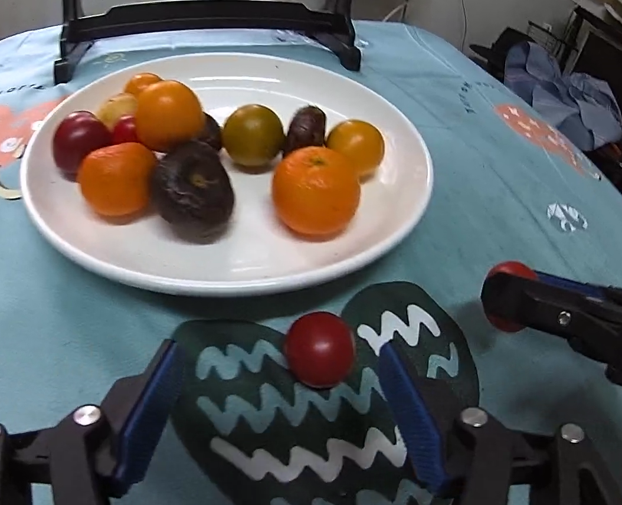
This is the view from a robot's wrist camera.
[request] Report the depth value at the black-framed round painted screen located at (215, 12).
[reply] That's 36.1 centimeters.
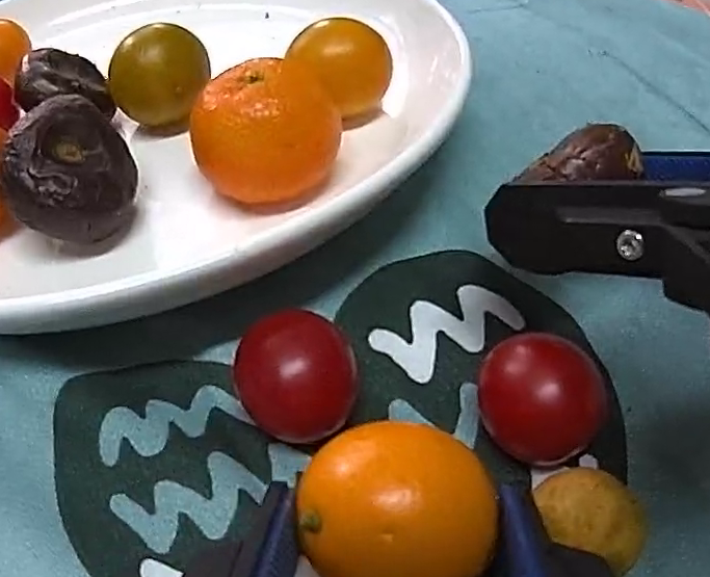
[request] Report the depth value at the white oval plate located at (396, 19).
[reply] That's 25.8 centimeters.
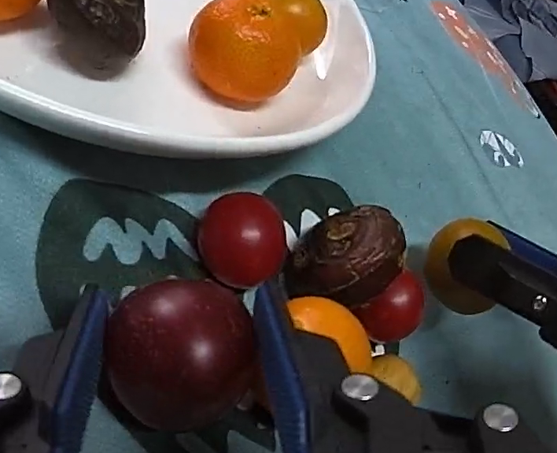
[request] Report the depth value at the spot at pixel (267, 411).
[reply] That's 14.5 centimeters.
